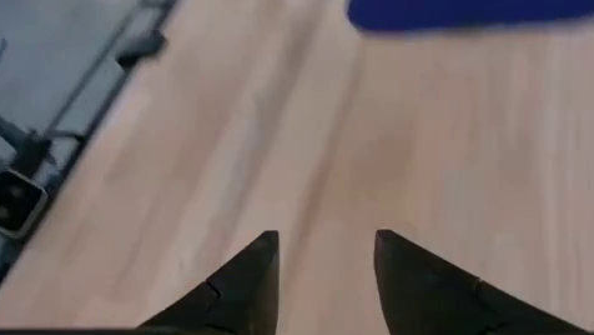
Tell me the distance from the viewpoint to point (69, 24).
Roughly 264.5 centimeters.
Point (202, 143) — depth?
Roughly 30.4 centimeters.
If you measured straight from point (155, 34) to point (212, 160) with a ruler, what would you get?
Roughly 19.3 centimeters.
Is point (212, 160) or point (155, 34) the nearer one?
Point (212, 160).
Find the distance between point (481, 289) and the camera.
Roughly 7.2 centimeters.
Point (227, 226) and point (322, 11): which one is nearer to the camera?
Point (227, 226).
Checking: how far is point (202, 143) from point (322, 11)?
Roughly 14.8 centimeters.
